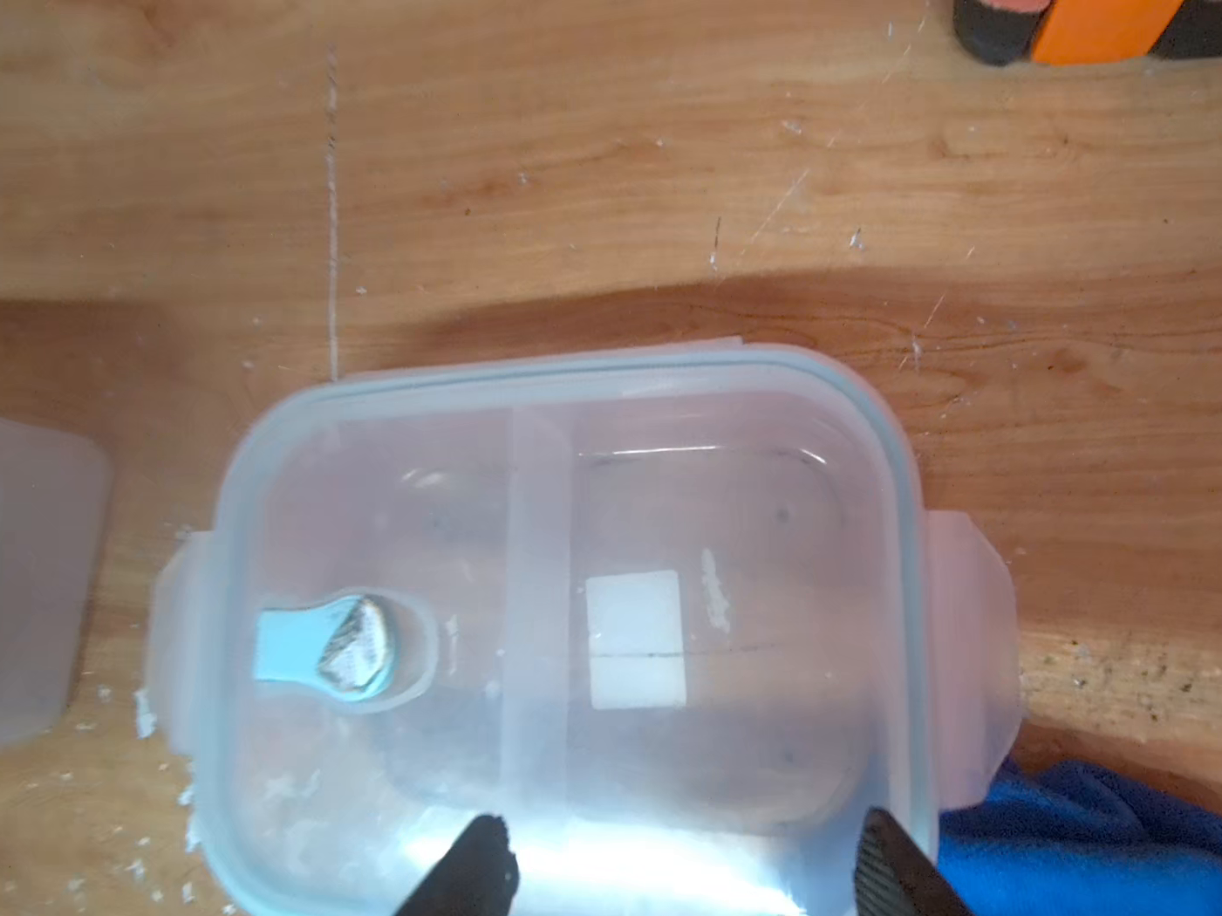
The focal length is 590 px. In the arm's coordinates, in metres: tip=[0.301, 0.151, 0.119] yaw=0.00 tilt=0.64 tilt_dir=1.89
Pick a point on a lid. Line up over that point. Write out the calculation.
Lid: pixel (634, 652)
Where the gripper would land: (758, 716)
Error right in the image ≈ -0.044 m
Error up in the image ≈ 0.020 m
Image right, in the arm's axes = (cos(yaw), sin(yaw)) = (cos(0.00), sin(0.00)) = (1.000, 0.000)
Image up, in the arm's axes = (-sin(yaw), cos(yaw)) = (0.000, 1.000)
Move = error right * image right + error up * image up = -0.044 * (1.000, 0.000) + 0.020 * (0.000, 1.000) = (-0.044, 0.020) m
Goal = tip + move = (0.301, 0.151) + (-0.044, 0.020) = (0.257, 0.171) m
Length of the move = sqrt((-0.044)^2 + 0.020^2) = 0.048 m
Lined up before moving (within 0.02 m)? 0.048 >= 0.02, so no
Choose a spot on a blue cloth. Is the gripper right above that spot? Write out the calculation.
Blue cloth: pixel (1140, 906)
Where the gripper would land: (758, 716)
Error right in the image ≈ 0.098 m
Error up in the image ≈ -0.033 m
Image right, in the arm's axes = (cos(yaw), sin(yaw)) = (cos(0.00), sin(0.00)) = (1.000, 0.000)
Image up, in the arm's axes = (-sin(yaw), cos(yaw)) = (0.000, 1.000)
Move = error right * image right + error up * image up = 0.098 * (1.000, 0.000) + (-0.033) * (0.000, 1.000) = (0.098, -0.033) m
Goal = tip + move = (0.301, 0.151) + (0.098, -0.033) = (0.399, 0.118) m
Length of the move = sqrt(0.098^2 + (-0.033)^2) = 0.103 m
Lined up (within 0.02 m)? 0.103 >= 0.02, so no
